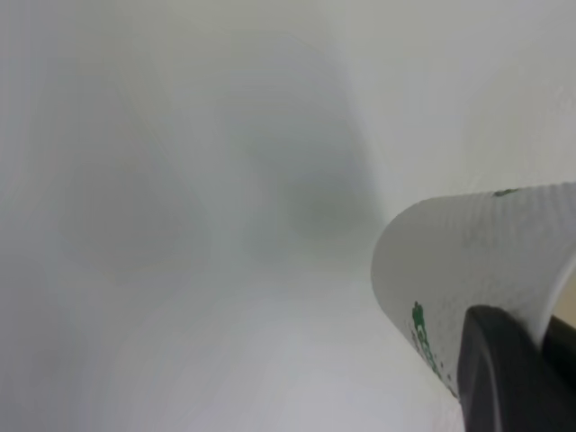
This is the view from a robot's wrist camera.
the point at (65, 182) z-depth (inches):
12.1
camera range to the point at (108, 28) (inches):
12.3
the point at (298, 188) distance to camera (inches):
13.0
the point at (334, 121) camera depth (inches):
13.2
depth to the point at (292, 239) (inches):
12.9
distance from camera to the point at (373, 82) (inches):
13.3
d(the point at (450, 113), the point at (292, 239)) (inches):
5.0
